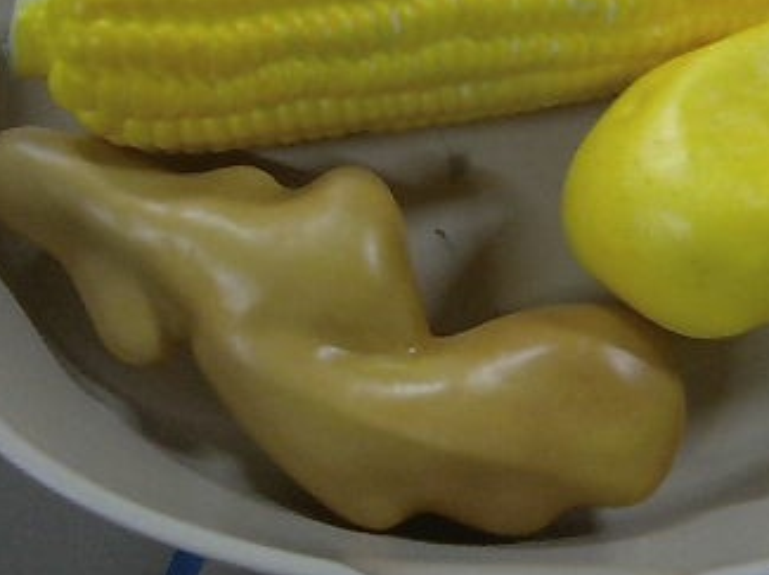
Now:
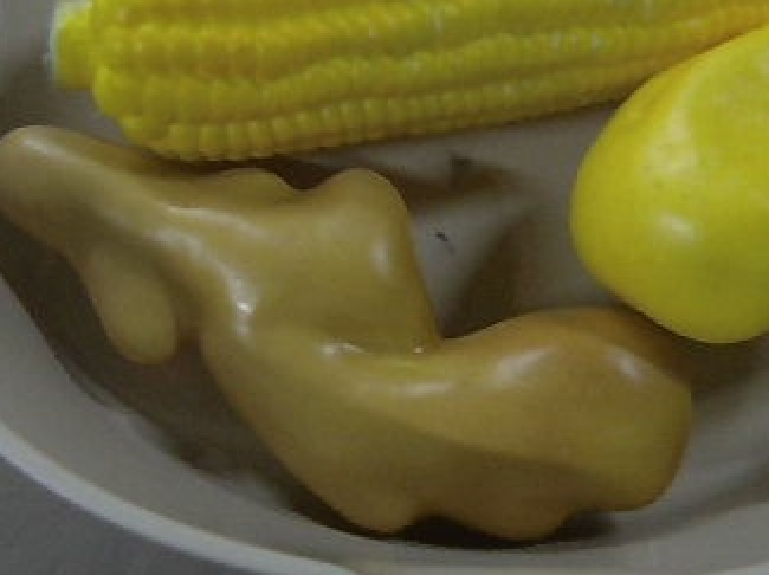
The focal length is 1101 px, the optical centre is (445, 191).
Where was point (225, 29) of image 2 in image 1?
moved
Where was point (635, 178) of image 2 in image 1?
moved
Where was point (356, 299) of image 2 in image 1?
moved
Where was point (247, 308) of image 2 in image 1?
moved
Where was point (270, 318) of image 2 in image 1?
moved
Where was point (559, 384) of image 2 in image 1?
moved
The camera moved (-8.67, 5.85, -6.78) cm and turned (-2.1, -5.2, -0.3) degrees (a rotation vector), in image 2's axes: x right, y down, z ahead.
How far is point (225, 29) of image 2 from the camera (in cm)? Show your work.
In image 1: it moved, so can't triangulate
Depth by eye ≈ 17.2 cm
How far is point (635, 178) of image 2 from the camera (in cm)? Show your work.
In image 1: it moved, so can't triangulate
Depth by eye ≈ 17.5 cm
